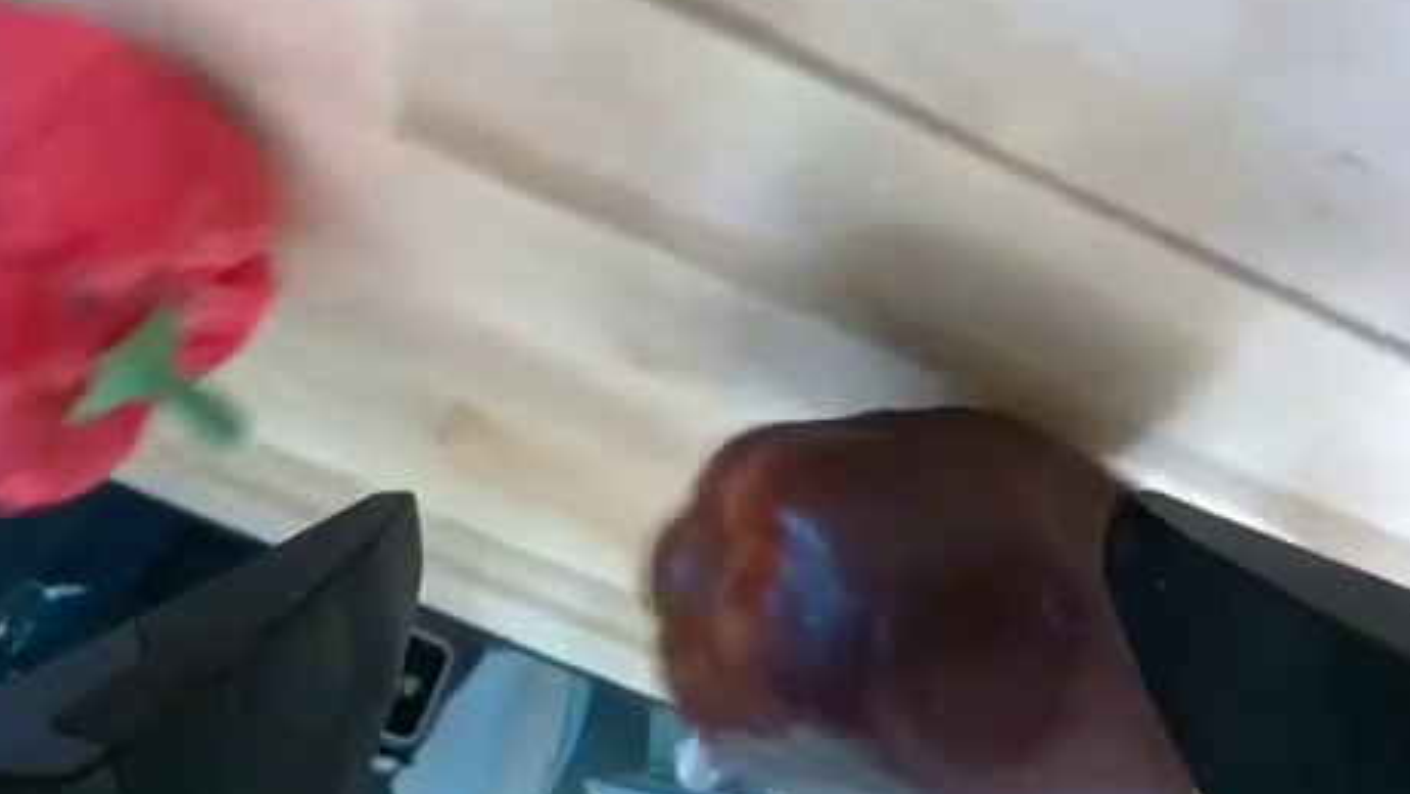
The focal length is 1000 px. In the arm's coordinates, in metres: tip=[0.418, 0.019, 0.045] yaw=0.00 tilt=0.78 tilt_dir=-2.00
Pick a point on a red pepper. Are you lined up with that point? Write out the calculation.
Red pepper: at (1, 194)
Going straight down, the gripper lands at: (926, 219)
Offset right in the picture ≈ -0.104 m
Offset up in the picture ≈ 0.011 m
Picture right, in the arm's axes = (cos(yaw), sin(yaw)) = (cos(0.00), sin(0.00)) = (1.000, 0.000)
Picture up, in the arm's axes = (-sin(yaw), cos(yaw)) = (0.000, 1.000)
Move = offset right * picture right + offset up * picture up = -0.104 * (1.000, 0.000) + 0.011 * (0.000, 1.000) = (-0.104, 0.011) m
Target = tip + move = (0.418, 0.019) + (-0.104, 0.011) = (0.314, 0.030) m
Length of the move = sqrt((-0.104)^2 + 0.011^2) = 0.105 m
Lined up (within 0.02 m)? 0.105 >= 0.02, so no
